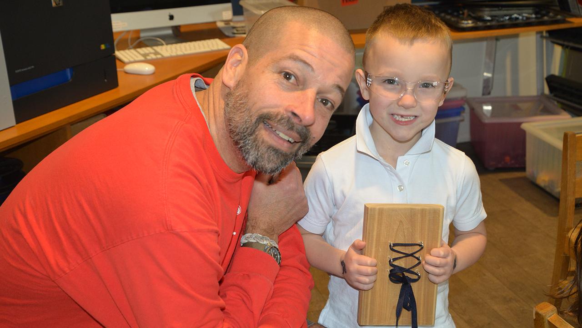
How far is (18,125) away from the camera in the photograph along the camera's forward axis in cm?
182

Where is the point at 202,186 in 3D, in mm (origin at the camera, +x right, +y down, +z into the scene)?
(-162, 40, 1064)

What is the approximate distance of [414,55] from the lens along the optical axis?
134cm

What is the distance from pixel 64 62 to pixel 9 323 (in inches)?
43.5

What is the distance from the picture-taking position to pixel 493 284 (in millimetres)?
2484

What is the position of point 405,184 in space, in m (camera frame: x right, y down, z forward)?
(0.27, 0.05, 1.39)

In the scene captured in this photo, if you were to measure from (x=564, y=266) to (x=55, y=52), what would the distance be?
1.87m

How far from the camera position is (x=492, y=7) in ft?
10.7

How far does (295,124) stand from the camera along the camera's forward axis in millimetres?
1139

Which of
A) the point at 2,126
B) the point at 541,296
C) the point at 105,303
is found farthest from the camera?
the point at 541,296

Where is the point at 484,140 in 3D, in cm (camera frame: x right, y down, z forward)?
(117, -14, 352)

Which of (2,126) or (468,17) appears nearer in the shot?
(2,126)

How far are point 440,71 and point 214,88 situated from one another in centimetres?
53

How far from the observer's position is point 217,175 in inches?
45.6

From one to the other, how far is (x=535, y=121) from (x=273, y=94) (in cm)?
264

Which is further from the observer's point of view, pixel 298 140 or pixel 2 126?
pixel 2 126

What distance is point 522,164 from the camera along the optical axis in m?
3.56

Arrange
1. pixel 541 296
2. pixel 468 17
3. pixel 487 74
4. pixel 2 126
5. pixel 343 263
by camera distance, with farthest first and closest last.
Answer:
pixel 487 74 > pixel 468 17 > pixel 541 296 > pixel 2 126 > pixel 343 263

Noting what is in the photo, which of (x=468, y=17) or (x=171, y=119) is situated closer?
(x=171, y=119)

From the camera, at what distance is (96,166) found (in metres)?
1.00

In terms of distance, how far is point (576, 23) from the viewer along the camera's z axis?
10.5ft

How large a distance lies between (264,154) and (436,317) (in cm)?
59

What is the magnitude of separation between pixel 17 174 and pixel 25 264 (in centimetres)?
98
